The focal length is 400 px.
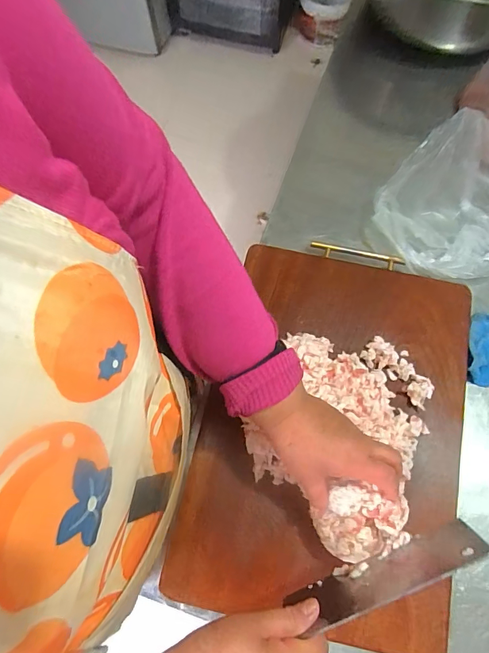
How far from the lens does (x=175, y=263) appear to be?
312mm

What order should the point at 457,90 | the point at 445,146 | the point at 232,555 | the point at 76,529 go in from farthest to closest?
the point at 457,90 > the point at 445,146 > the point at 232,555 > the point at 76,529

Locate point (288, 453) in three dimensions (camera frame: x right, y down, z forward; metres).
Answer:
(0.043, 0.125, 0.379)

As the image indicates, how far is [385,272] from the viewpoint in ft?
1.916

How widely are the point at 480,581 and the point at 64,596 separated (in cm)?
49.2

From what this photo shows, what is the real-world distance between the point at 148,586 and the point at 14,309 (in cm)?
44.6

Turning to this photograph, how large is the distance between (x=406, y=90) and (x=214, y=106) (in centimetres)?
154.9

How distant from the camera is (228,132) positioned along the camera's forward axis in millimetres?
2241

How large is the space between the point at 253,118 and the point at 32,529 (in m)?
2.349

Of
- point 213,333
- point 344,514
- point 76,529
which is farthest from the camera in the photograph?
point 344,514

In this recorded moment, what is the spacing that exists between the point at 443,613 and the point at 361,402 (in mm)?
251

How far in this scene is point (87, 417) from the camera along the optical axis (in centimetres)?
18.9

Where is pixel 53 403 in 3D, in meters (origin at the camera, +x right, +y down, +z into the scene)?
(-0.082, 0.034, 0.173)

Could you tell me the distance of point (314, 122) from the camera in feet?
3.791

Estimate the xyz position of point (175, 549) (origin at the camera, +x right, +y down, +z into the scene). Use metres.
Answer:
(-0.080, 0.261, 0.447)

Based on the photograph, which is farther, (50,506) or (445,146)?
(445,146)

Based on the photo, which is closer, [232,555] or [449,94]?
[232,555]

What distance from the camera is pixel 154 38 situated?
217.7 centimetres

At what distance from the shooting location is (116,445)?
206 mm

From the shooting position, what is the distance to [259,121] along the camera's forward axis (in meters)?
2.181

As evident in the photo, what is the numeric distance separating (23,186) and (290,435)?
0.284 m

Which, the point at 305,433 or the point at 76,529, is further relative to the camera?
the point at 305,433

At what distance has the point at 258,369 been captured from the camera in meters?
0.347
